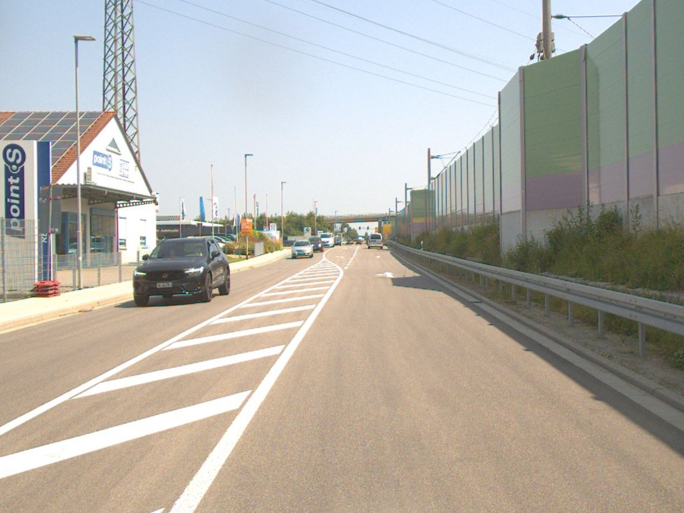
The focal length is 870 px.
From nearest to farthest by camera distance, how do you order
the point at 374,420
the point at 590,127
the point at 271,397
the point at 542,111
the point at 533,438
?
the point at 533,438, the point at 374,420, the point at 271,397, the point at 590,127, the point at 542,111

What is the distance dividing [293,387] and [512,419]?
266cm

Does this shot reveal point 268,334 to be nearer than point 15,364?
No

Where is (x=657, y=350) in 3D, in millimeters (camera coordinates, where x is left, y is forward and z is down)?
(-4239, 11465, 1215)

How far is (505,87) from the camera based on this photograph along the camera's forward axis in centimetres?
3200

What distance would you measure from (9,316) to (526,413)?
1431cm

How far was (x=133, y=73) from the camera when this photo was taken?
69647 mm

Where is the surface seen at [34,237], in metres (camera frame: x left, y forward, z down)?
(9.47, 27.79, -0.55)

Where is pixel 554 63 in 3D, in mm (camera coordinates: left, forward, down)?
(-6681, 26861, -5775)

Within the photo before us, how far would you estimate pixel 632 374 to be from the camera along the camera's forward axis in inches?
379

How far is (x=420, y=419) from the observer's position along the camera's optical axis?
740cm

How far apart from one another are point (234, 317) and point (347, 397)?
9351mm

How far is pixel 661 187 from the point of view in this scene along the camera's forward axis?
19.3 metres

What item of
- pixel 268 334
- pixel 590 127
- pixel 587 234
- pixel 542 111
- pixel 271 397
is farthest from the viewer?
pixel 542 111

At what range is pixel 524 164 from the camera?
28.4 m

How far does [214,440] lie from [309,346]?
5.77m

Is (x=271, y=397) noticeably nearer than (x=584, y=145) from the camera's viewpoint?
Yes

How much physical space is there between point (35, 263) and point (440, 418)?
74.6ft

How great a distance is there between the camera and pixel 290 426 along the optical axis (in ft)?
23.9

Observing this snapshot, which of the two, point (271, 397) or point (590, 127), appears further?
point (590, 127)

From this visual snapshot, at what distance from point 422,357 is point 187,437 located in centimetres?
486

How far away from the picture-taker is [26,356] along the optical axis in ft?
42.4

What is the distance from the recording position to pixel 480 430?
23.1 feet
